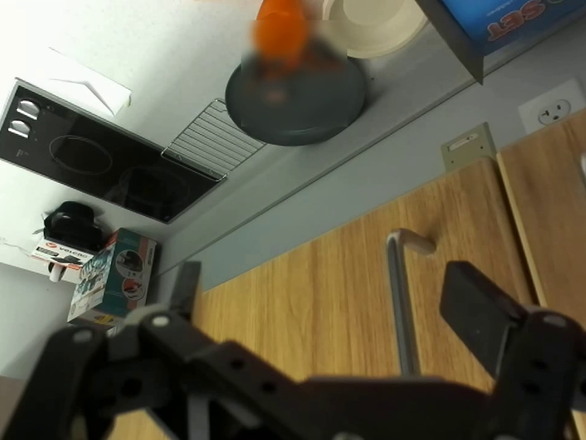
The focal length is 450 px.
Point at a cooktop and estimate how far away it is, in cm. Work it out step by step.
Position in the image: (58, 141)
Opposite edges: (3, 116), (201, 197)
Size in the image = sqrt((201 - 3)^2 + (197 - 116)^2) = 214 px
Real size: about 50.4 cm
Distance from the camera = focal length * real size / size in the image = 450 * 50.4 / 214 = 106.0 cm
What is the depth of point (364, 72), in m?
0.81
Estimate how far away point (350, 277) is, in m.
0.26
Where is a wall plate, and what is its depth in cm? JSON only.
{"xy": [470, 145], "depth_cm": 67.4}
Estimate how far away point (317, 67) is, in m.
0.79
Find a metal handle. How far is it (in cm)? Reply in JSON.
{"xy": [403, 237], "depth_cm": 20.4}
